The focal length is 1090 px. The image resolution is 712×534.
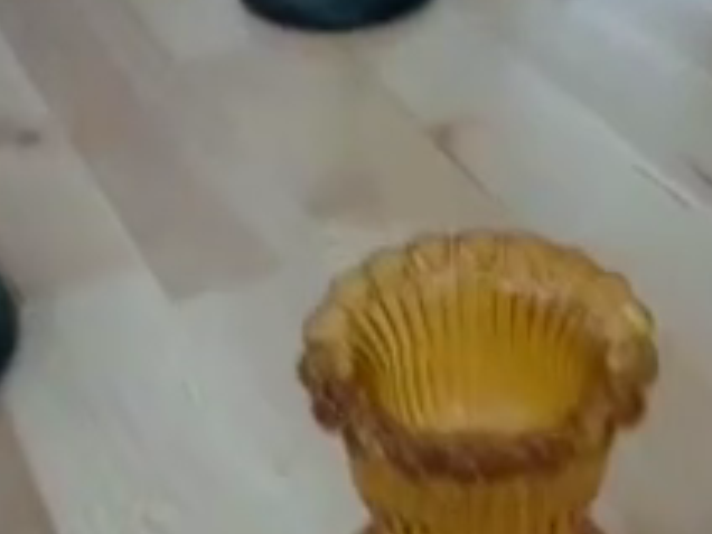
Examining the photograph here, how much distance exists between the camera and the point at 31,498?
8.75 inches

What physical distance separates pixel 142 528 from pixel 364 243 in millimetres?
97

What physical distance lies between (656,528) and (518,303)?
9.1cm

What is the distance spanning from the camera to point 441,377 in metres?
0.133

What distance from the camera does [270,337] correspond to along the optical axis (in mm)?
254

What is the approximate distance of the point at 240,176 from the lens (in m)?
0.308

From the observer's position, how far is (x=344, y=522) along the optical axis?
0.210 m

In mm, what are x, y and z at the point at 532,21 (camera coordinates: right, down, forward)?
(59, -79, 365)

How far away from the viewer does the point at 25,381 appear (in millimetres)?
250

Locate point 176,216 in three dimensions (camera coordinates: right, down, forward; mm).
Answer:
(-46, -12, 294)

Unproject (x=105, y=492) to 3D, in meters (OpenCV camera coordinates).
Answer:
(-0.050, 0.046, 0.222)

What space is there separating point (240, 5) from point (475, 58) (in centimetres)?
8.9

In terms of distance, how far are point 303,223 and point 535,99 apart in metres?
0.087

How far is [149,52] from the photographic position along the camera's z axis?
1.204 ft

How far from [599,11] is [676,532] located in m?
0.216

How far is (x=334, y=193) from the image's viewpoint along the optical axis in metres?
0.298

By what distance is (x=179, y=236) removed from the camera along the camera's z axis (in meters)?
0.288

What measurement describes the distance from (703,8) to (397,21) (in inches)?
4.01
